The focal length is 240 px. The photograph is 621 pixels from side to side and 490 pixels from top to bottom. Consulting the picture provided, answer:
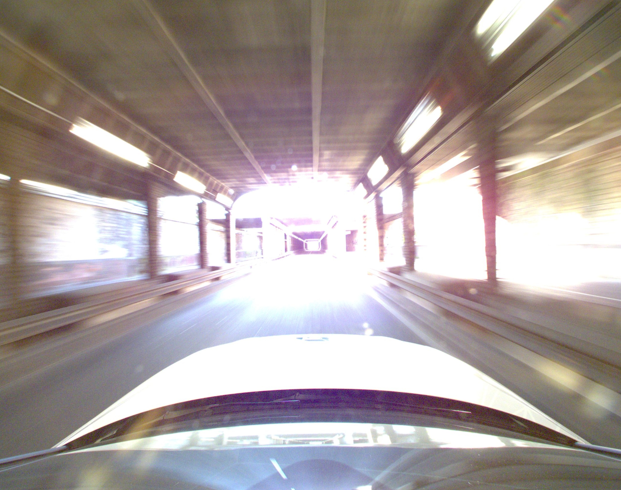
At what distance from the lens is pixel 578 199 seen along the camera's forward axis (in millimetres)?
7966

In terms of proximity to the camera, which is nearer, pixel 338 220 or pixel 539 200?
pixel 539 200

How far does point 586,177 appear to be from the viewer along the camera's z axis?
7.65 metres

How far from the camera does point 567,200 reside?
8317 millimetres

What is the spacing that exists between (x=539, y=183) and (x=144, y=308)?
14079 millimetres

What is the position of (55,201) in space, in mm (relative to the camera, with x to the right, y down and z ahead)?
(-10898, -1853, 10312)

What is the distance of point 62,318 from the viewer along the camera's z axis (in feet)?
13.5

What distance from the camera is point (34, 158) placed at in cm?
407

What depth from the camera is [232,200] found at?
45.2 ft

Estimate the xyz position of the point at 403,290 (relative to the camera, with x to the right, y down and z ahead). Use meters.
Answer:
(2.50, 1.20, 6.36)

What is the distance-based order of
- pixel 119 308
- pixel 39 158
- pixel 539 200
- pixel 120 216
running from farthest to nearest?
pixel 120 216, pixel 539 200, pixel 119 308, pixel 39 158

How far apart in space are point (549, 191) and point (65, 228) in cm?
2003

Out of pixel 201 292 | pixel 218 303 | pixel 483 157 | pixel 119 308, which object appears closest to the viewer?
pixel 483 157

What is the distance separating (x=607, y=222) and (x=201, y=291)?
13125 millimetres

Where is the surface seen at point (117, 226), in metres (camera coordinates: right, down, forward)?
(-10.81, -1.01, 13.49)

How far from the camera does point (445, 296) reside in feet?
13.6

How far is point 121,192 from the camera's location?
12.8 meters

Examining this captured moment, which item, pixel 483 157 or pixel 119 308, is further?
pixel 119 308

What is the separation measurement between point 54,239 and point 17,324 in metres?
9.46

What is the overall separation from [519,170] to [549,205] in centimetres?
212

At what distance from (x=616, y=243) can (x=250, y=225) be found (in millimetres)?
30917

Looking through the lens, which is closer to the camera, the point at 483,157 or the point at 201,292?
the point at 483,157

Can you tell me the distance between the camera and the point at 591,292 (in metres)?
5.89
